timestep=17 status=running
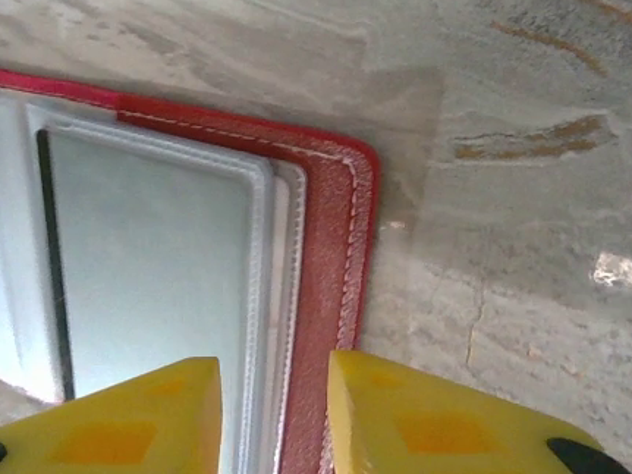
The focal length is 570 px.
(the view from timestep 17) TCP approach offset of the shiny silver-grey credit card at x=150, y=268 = 37 millimetres
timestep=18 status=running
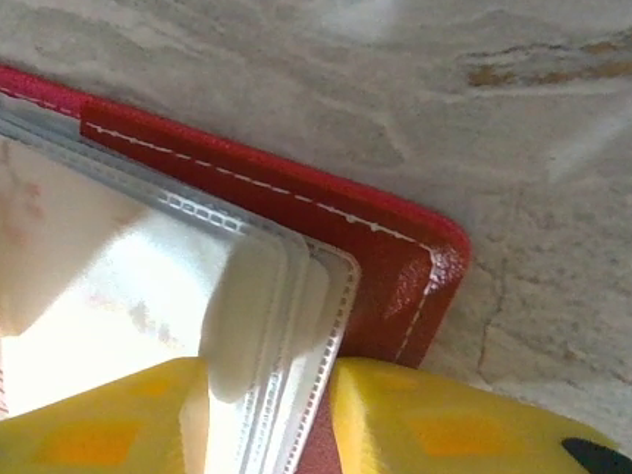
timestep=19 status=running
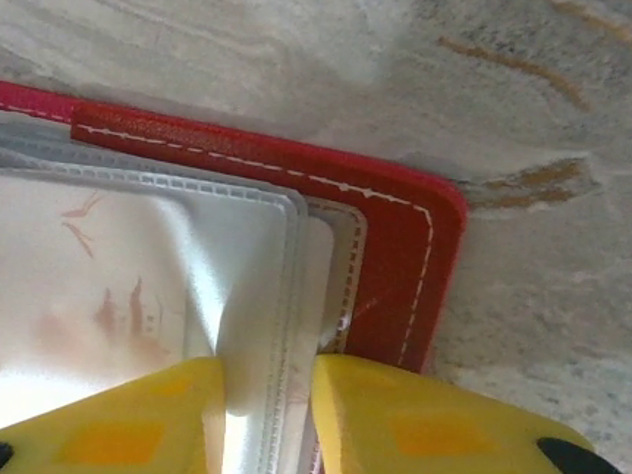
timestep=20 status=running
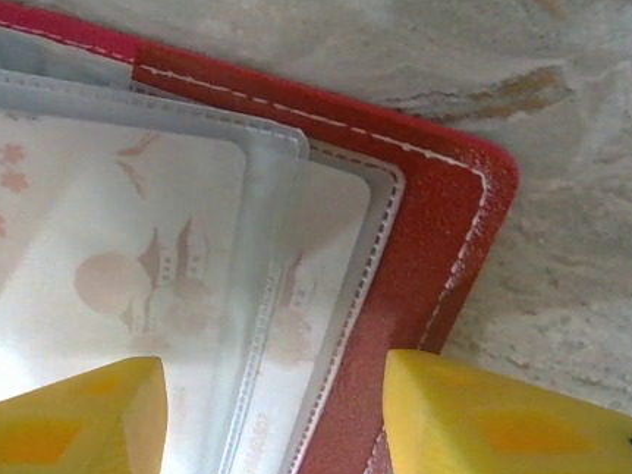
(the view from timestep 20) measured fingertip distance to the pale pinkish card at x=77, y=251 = 38 millimetres
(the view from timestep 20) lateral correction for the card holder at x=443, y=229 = right 25 millimetres
